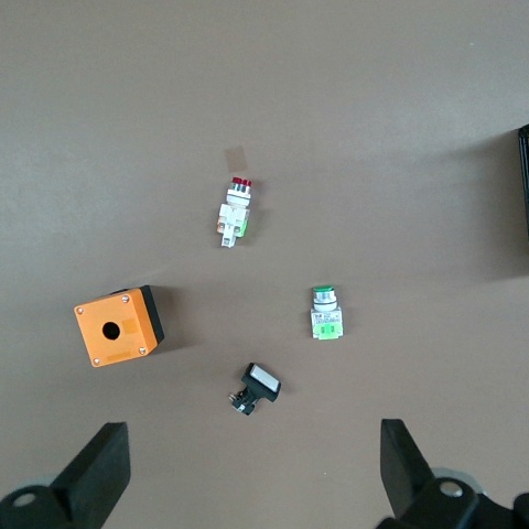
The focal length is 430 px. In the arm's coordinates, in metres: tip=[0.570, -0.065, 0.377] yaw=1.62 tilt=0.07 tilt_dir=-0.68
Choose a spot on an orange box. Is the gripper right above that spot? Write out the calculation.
Orange box: at (120, 324)
Going straight down, the gripper lands at: (291, 274)
Error right in the image ≈ -0.196 m
Error up in the image ≈ -0.044 m
Image right, in the arm's axes = (cos(yaw), sin(yaw)) = (cos(1.62), sin(1.62)) = (-0.049, 0.999)
Image up, in the arm's axes = (-sin(yaw), cos(yaw)) = (-0.999, -0.049)
Move = error right × image right + error up × image up = -0.196 × (-0.049, 0.999) + (-0.044) × (-0.999, -0.049) = (0.054, -0.194) m
Goal = tip + move = (0.570, -0.065) + (0.054, -0.194) = (0.624, -0.259) m
Length of the move = √(0.054² + (-0.194)²) = 0.201 m
Lined up (within 0.02 m)? 0.201 ≥ 0.02, so no
